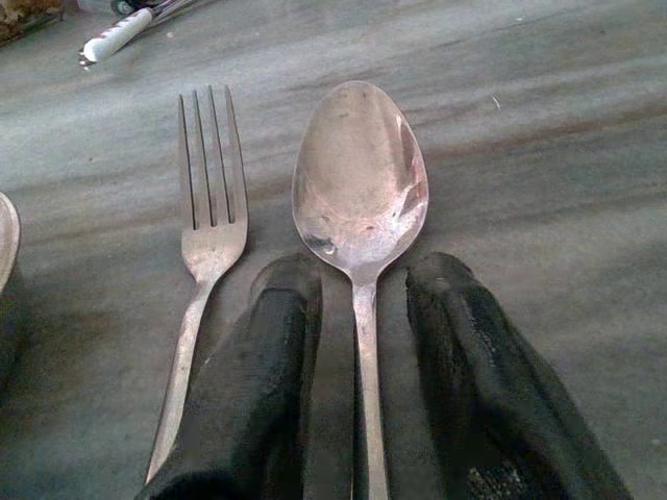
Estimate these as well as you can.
Say the depth of the fork seen at (210, 199).
A: 7 cm
B: 4 cm
C: 14 cm
D: 29 cm
C
Estimate the distance from the camera to the spoon seen at (360, 177).
A: 13 cm
B: 7 cm
A
How far away does the spot at (157, 365) sit from the point where this was shot?
A: 1 cm
B: 5 cm
C: 10 cm
D: 3 cm
C
I want the one farther from the camera, the spot at (324, 147) or the spot at (584, 339).
A: the spot at (584, 339)
B: the spot at (324, 147)
B
Which is closer to where the photo was taken from, the spot at (466, 122) or the spot at (394, 417)?
A: the spot at (394, 417)
B: the spot at (466, 122)
A
